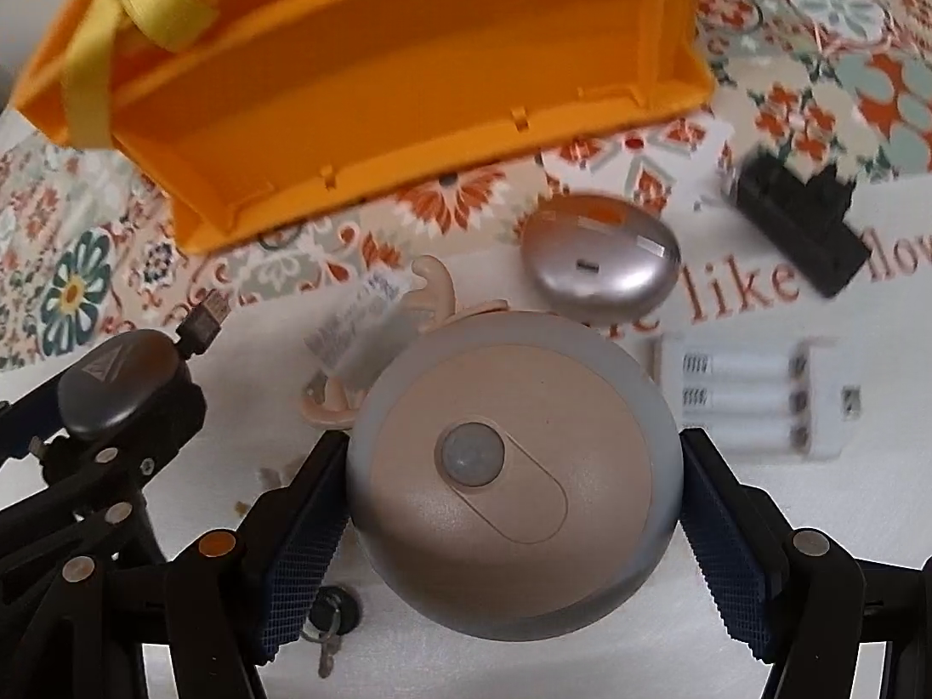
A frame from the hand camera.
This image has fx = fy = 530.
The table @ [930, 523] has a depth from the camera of 156 mm.
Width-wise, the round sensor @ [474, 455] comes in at 12 mm.
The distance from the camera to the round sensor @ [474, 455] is 91 mm.
